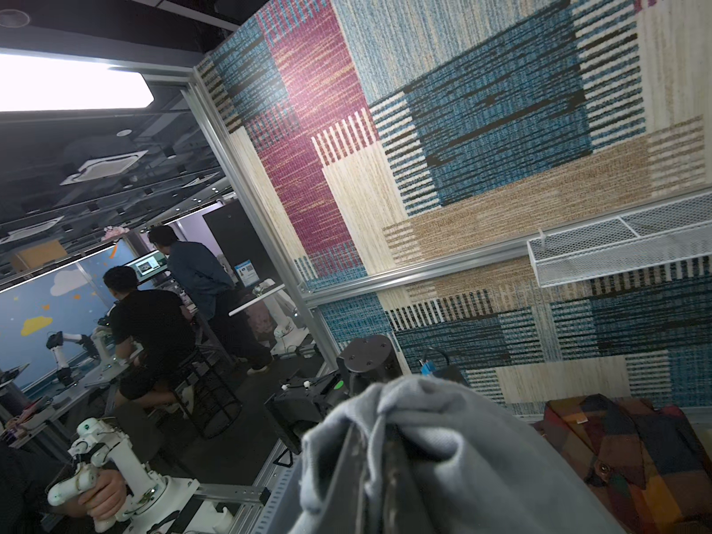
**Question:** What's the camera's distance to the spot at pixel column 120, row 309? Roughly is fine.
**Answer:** About 94 in

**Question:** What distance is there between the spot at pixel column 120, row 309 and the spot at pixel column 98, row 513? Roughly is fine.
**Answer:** About 80 in

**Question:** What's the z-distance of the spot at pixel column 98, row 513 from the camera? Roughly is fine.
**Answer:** About 29 in

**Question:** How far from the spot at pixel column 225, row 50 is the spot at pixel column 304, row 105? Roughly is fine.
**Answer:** About 7 in

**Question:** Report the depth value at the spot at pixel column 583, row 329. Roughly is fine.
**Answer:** About 23 in

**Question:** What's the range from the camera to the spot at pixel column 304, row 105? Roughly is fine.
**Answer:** About 23 in

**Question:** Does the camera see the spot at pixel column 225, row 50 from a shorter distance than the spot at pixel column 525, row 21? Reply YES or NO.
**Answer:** NO

